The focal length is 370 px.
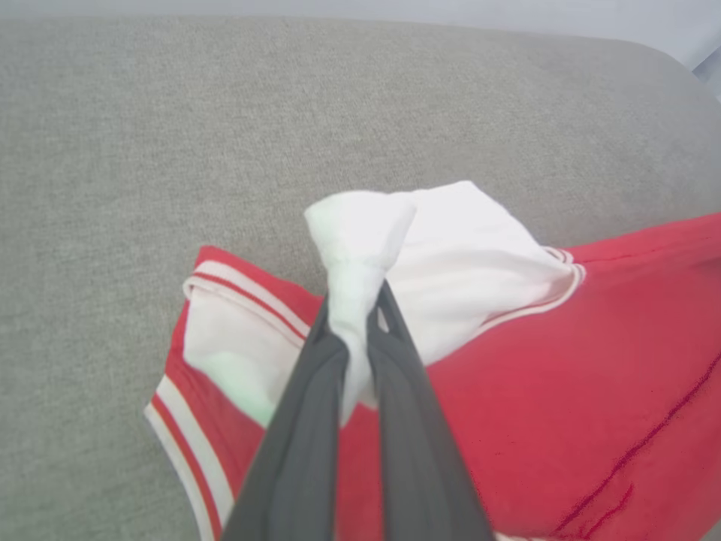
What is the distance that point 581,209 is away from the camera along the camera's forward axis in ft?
0.918

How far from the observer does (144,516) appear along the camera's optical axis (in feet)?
0.485

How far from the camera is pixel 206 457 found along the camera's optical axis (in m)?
0.156

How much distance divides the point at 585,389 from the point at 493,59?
0.307m

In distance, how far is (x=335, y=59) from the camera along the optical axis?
29.4 centimetres

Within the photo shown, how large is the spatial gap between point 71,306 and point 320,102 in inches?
7.70

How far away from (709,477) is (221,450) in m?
0.277

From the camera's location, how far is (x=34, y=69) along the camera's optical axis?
23.0cm

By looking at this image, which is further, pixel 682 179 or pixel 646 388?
pixel 682 179

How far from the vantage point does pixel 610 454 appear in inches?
8.30

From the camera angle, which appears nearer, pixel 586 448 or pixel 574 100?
pixel 586 448

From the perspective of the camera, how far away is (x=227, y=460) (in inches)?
6.08

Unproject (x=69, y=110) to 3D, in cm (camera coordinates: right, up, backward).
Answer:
(-17.5, 9.6, -21.9)

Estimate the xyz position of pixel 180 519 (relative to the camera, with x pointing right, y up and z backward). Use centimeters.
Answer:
(-7.2, -9.9, -15.0)

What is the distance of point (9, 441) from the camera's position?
5.79 inches

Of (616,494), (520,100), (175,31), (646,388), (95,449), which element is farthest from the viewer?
(520,100)

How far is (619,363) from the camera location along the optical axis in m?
0.233

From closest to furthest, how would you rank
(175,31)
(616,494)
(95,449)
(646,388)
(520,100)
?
(95,449), (616,494), (646,388), (175,31), (520,100)

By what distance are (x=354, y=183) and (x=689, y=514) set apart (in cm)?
27.6

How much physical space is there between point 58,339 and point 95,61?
0.631 ft

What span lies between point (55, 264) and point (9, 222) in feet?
0.115

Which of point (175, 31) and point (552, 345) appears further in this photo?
point (175, 31)

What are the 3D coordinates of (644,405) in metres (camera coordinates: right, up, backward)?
(0.178, -0.085, -0.226)
